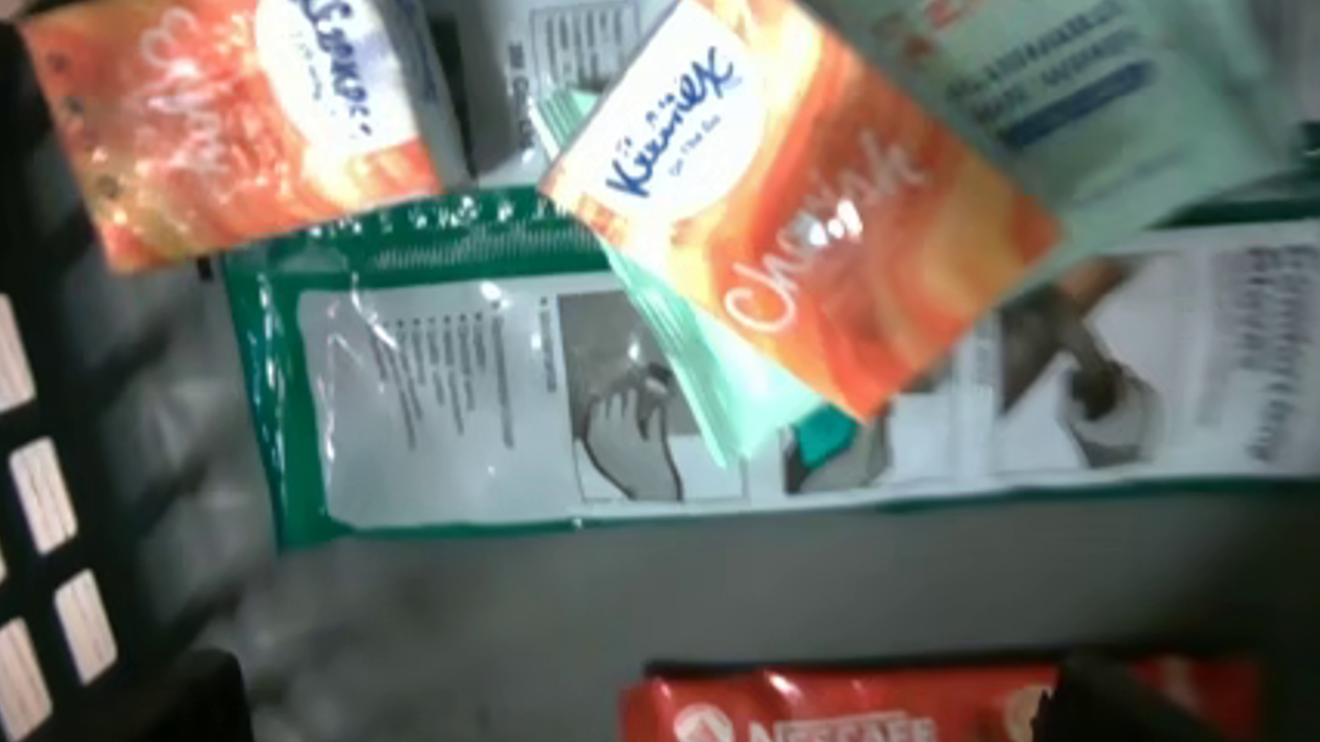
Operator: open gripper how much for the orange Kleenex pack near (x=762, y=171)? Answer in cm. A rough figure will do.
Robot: To grasp the orange Kleenex pack near (x=762, y=171), the gripper must open about 5 cm.
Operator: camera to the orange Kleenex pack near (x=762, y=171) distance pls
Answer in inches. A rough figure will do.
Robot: The orange Kleenex pack near (x=762, y=171) is at a depth of 6 in.
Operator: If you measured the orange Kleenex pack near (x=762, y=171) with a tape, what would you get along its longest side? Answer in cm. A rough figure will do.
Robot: In the real world, the longest dimension of the orange Kleenex pack near (x=762, y=171) is about 7 cm.
